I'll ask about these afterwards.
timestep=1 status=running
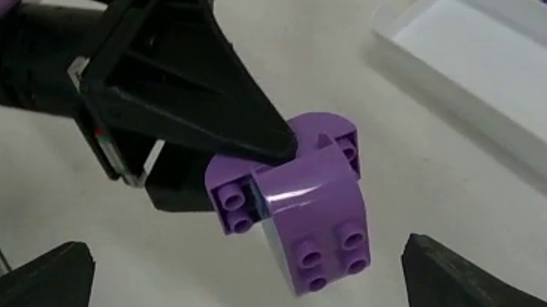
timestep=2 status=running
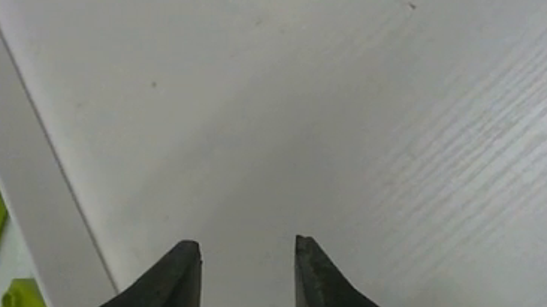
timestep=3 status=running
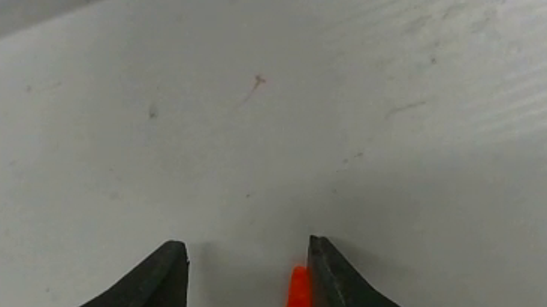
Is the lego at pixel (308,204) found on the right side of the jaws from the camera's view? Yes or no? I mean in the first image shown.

Yes.

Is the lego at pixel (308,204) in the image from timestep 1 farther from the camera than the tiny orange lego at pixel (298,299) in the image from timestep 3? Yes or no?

Yes.

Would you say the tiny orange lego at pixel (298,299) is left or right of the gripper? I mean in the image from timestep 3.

Right.

